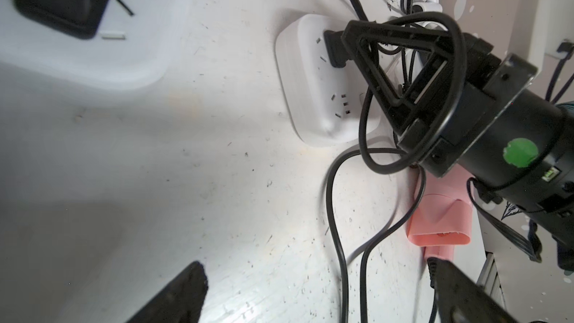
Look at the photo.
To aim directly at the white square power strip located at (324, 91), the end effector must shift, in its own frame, up.
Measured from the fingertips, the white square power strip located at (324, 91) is 11.7 centimetres away.
